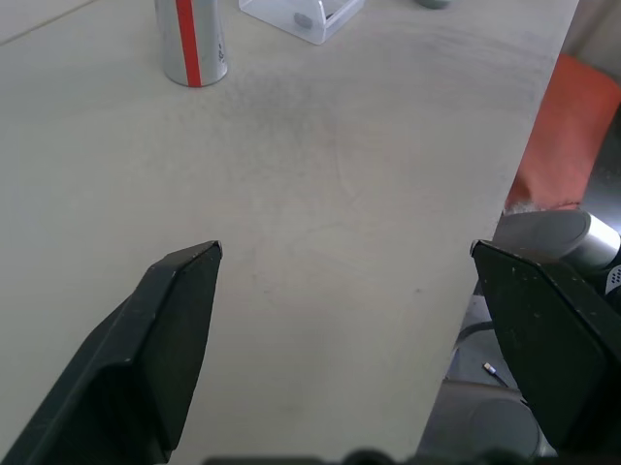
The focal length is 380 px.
Give me the depth of the point at (362, 16). (in cm) Leave out the unit. 37.8
Which one is closer to the lens, the point at (506, 191) or the point at (147, 299), in this image? point at (147, 299)
What's the distance to the point at (372, 105) from the camera position (cm)? Leave out the unit. 30.6
Tell me the distance between the camera and the point at (325, 246). (in cm) Leave out the unit. 22.8
